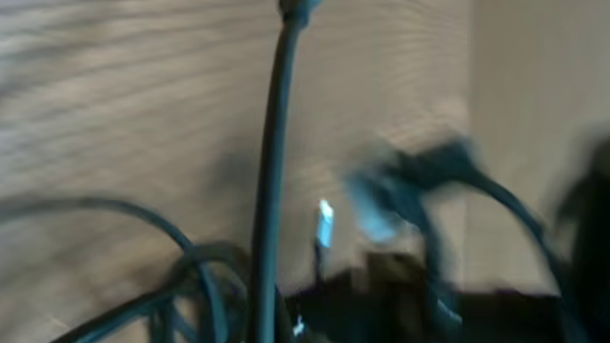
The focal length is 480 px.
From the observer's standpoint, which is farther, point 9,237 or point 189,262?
point 189,262

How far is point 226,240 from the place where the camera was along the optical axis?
240 millimetres

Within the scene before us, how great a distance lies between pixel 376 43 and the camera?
0.409 meters

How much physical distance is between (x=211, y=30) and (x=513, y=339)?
18.6 cm

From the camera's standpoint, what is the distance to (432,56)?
22.46 inches

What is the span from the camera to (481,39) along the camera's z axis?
0.782m

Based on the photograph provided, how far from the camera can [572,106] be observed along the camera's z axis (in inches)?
29.20

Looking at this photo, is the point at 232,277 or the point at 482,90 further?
the point at 482,90

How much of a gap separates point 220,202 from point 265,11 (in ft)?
0.351

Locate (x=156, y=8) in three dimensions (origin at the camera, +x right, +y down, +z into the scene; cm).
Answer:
(-6.0, -6.6, 19.1)

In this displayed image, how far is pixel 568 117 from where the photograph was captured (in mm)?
747

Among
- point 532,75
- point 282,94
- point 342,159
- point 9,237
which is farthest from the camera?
point 532,75

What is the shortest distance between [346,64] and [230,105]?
0.481 ft

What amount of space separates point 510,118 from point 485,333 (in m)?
0.657

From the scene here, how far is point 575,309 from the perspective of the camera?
19.3cm

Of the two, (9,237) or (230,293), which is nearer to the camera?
(9,237)

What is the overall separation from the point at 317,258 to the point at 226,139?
5.21 inches

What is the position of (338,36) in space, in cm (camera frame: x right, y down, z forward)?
(2.3, -9.6, 34.3)

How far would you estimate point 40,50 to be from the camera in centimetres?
14.8

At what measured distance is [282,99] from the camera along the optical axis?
117 mm

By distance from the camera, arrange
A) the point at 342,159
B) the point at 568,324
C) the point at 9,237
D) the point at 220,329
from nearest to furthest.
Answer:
the point at 9,237, the point at 568,324, the point at 220,329, the point at 342,159

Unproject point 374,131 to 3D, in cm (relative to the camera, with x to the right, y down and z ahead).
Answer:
(6.0, -3.4, 41.7)

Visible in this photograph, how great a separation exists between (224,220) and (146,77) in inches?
3.27
